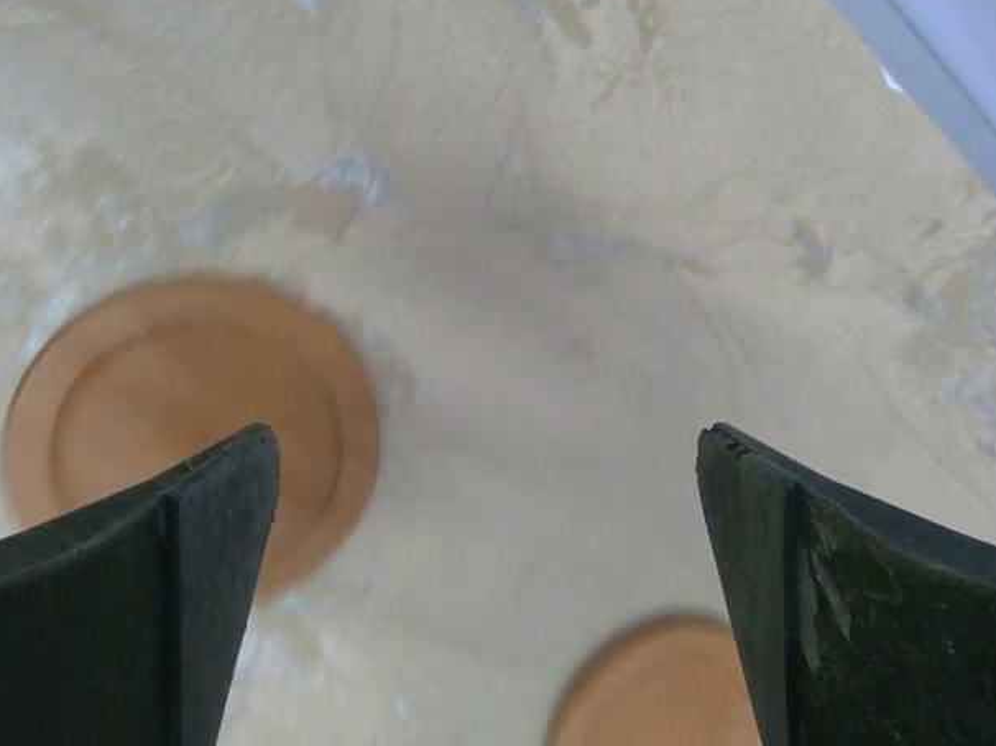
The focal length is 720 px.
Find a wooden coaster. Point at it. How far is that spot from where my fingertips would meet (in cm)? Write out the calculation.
Where the fingertips would meet: at (487, 436), depth ≈ 15.0 cm
Wooden coaster: at (198, 359), depth ≈ 18.1 cm
Forward = object depth - fingertip depth = 18.1 - 15.0 = 3.1 cm
Right of the fingertips ≈ -7.4 cm
Down from the fingertips ≈ -1.6 cm
Total distance = √(forward² + right² + down²) = √(3.1² + (-7.4)² + (-1.6)²) = 8.2 cm
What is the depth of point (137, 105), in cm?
16.9
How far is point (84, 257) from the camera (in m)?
0.171
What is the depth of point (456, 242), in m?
0.204
